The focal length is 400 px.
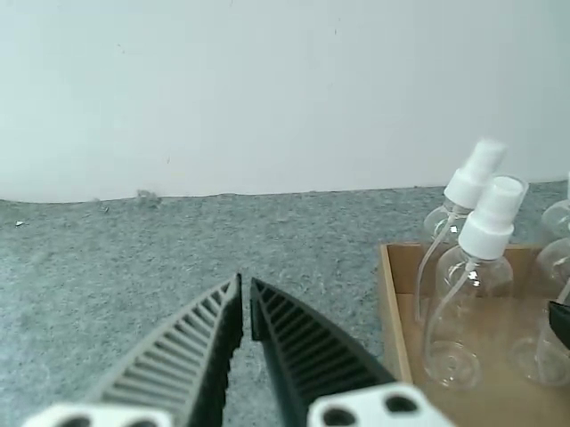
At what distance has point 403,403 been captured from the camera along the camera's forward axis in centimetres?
7.5

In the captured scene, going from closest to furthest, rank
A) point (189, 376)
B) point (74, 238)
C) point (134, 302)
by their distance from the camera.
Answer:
point (189, 376), point (134, 302), point (74, 238)

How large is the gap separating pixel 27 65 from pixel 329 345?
0.481 m

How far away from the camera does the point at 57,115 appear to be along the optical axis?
0.465 meters

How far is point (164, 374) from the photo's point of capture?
0.283 ft

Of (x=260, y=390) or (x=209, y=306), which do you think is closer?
(x=209, y=306)

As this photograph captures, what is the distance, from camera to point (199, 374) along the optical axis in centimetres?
8.6

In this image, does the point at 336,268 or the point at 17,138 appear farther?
the point at 17,138

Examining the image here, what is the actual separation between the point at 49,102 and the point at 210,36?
0.671ft

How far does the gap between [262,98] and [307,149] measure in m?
0.080

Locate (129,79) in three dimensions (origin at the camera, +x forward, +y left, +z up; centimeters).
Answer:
(43.7, 16.7, 14.8)

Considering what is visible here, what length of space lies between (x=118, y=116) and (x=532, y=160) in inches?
18.96

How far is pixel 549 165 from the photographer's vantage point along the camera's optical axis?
47.5 cm

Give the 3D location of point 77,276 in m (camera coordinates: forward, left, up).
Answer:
(0.407, 0.208, -0.060)

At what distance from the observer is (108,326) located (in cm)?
35.2

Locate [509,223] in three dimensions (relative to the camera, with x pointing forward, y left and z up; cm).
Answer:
(21.2, -11.8, -0.4)

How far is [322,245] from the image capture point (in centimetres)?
41.8

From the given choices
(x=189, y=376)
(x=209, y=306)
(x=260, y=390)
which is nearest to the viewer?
(x=189, y=376)

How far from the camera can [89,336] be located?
1.131 ft

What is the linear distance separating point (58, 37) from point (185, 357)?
43.9cm

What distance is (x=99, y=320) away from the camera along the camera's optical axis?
35.8 cm

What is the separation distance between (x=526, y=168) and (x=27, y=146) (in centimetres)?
60.2
